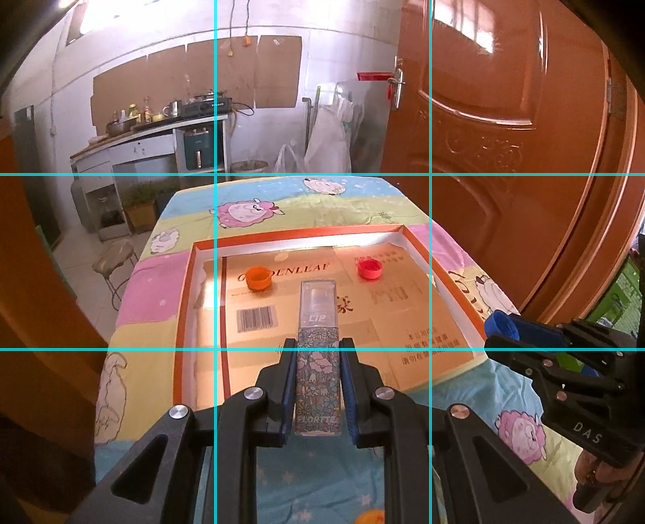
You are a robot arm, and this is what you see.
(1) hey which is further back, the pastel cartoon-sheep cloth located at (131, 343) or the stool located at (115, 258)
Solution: The stool
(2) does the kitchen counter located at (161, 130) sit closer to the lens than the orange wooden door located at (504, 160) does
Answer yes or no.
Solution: No
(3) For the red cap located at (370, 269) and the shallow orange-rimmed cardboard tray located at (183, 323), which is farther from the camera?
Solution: The red cap
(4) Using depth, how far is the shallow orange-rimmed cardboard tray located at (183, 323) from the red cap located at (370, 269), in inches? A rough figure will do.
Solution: ~9 inches
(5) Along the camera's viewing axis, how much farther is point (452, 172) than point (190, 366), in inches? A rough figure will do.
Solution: ~18 inches
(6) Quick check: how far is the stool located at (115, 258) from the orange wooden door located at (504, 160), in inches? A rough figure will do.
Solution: ~59 inches
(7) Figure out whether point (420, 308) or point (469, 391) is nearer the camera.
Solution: Point (469, 391)
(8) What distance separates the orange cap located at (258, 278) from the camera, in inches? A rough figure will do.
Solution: ~11 inches
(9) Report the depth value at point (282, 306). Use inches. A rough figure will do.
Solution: ~10 inches
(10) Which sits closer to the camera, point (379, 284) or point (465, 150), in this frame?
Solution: Point (379, 284)
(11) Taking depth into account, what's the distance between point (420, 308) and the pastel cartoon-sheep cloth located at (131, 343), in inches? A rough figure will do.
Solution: ~13 inches
